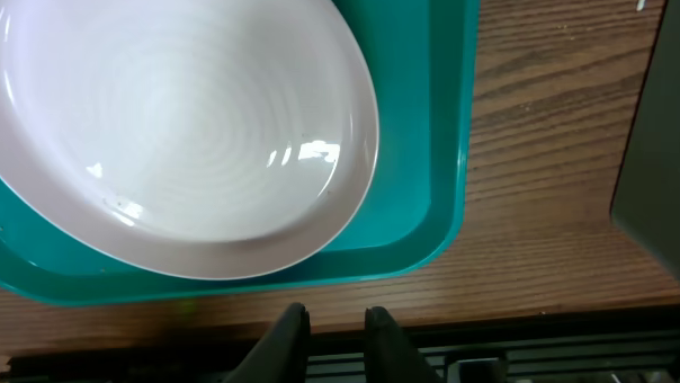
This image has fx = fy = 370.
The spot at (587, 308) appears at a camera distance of 27.1 centimeters.
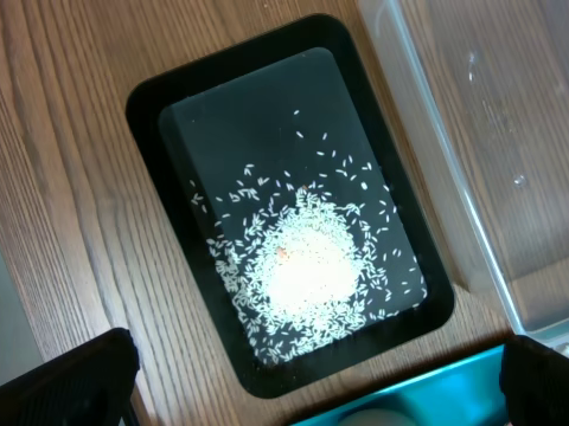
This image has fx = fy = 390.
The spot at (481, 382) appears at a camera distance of 33.5 centimeters.
